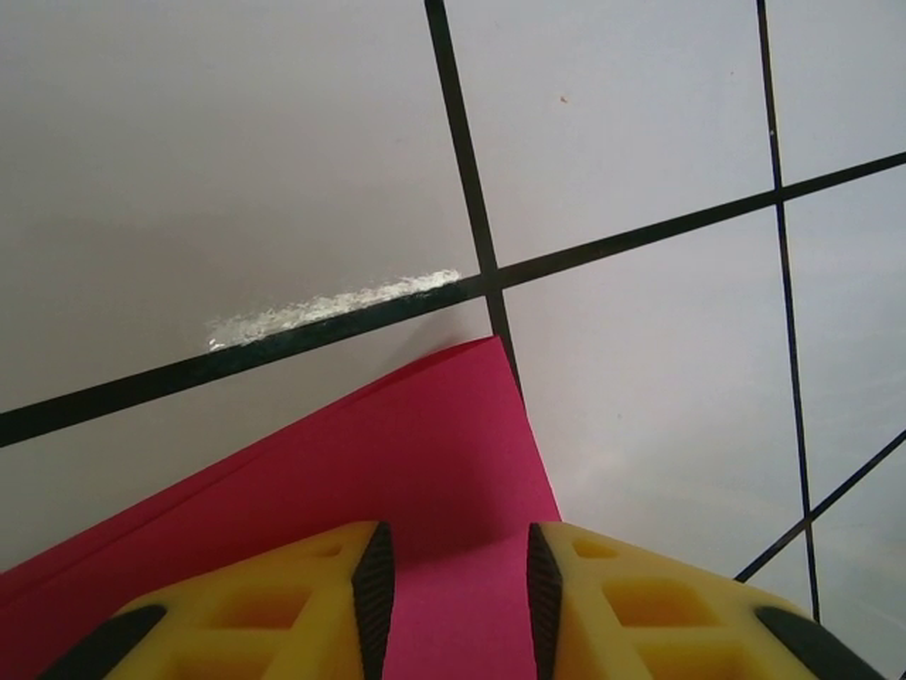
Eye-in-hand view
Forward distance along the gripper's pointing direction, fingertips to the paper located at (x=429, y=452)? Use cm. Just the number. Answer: 1
